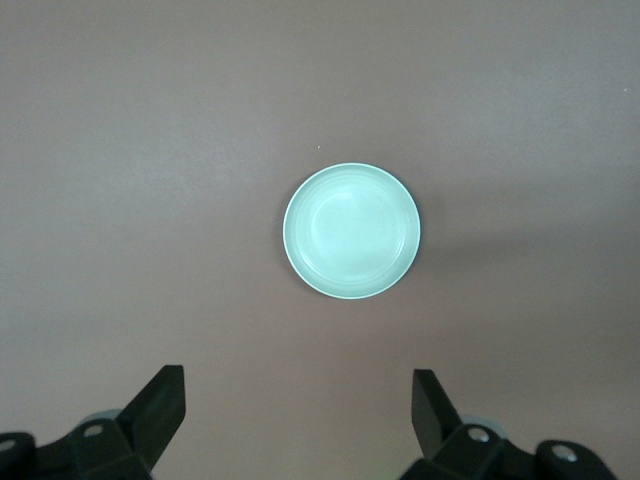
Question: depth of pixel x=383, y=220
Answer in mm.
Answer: ~527 mm

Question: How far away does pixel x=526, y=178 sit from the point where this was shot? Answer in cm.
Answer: ~51.0 cm

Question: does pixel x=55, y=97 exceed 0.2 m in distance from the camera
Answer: Yes

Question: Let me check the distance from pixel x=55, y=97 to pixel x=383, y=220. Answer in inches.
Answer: ~18.6 in

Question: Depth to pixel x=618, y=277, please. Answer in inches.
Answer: ~20.9 in

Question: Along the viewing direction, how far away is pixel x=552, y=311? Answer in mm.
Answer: ~541 mm

